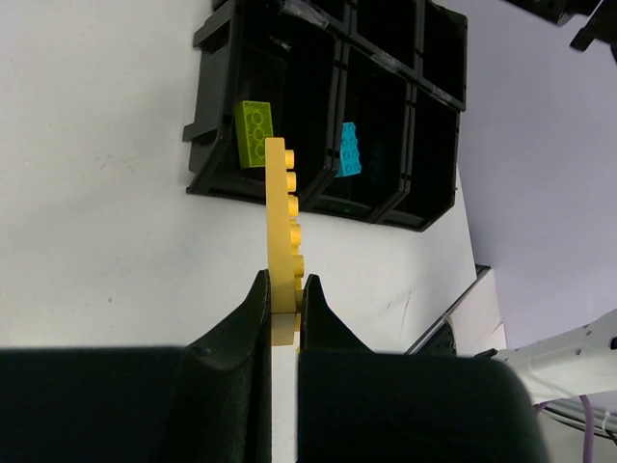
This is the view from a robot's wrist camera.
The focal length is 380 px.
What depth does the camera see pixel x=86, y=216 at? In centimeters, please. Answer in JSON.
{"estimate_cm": 29.8}
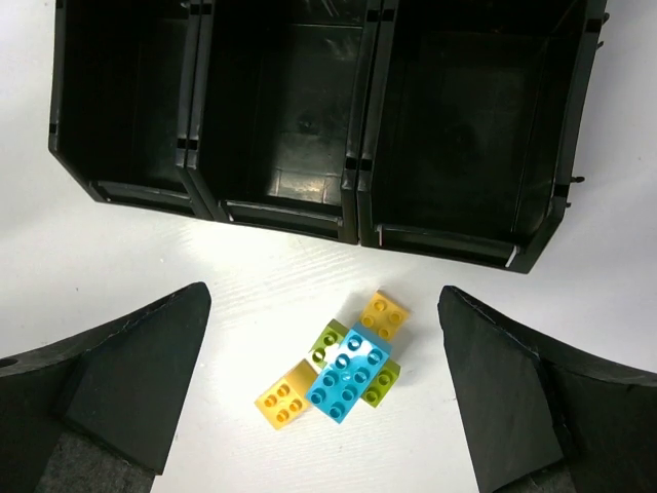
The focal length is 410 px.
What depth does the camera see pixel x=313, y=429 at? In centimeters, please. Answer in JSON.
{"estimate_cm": 35.7}
